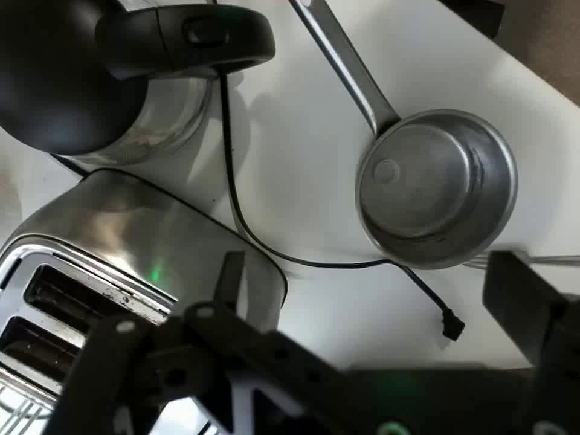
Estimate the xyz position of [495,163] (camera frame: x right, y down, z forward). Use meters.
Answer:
(0.204, -0.054, 0.444)

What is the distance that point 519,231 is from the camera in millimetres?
520

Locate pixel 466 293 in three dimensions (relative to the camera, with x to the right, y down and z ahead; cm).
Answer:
(21.3, 9.3, 53.9)

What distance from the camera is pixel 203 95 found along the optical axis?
18.01 inches

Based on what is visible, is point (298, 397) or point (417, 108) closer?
point (298, 397)

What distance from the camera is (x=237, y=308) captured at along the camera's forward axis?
0.13 m

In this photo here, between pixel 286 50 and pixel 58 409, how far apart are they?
1.461 feet

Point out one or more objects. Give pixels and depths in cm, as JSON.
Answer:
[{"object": "silver pot", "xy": [437, 187], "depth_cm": 50.2}]

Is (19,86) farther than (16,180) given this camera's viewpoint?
No

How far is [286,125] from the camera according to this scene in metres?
0.49

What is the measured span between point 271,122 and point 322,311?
23.6cm

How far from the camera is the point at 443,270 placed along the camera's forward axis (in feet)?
1.74

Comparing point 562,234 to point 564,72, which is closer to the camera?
point 562,234

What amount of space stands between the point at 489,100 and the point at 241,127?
272mm

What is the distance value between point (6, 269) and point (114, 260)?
3.17 inches

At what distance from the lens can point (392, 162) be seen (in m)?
0.49

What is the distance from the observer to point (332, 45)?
37.0 centimetres

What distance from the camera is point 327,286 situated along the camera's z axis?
538 mm
